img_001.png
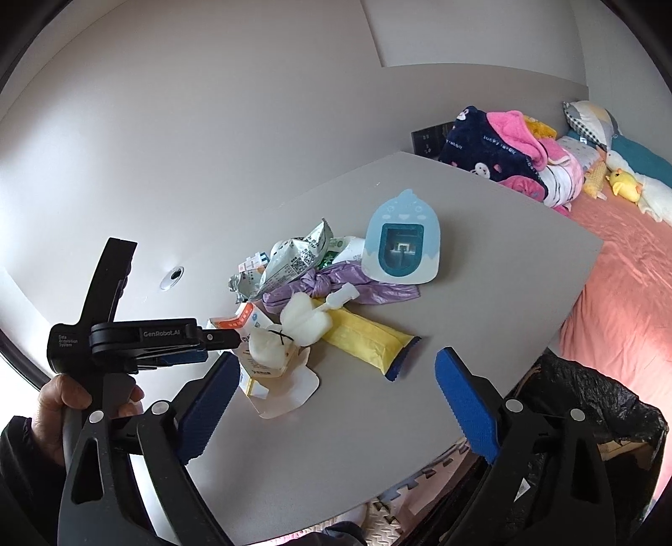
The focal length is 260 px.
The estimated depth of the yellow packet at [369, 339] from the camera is 21.2 cm.
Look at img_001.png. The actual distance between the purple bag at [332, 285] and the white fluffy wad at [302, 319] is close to 5.5 cm.
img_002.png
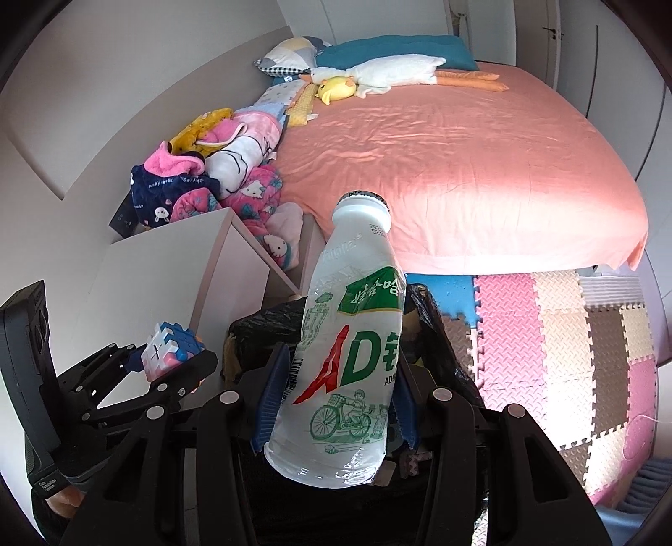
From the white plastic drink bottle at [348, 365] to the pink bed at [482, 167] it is 83.6 cm.
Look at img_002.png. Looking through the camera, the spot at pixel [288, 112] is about 105.1 cm away.
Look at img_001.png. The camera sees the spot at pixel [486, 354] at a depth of 19.1 cm.
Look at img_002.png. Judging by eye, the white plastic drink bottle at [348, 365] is 9.7 cm from the camera.
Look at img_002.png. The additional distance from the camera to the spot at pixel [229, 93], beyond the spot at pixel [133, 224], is 32.1 cm.
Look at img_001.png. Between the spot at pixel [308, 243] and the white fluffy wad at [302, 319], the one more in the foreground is the white fluffy wad at [302, 319].
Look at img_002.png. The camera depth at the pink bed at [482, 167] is 66.5 cm.
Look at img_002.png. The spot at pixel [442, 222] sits 75.2 cm from the camera.
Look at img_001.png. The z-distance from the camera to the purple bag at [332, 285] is 26.3 cm.
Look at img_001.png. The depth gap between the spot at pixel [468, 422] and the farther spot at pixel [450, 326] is 14.6 cm.
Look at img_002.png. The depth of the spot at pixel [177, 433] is 6.0 cm.
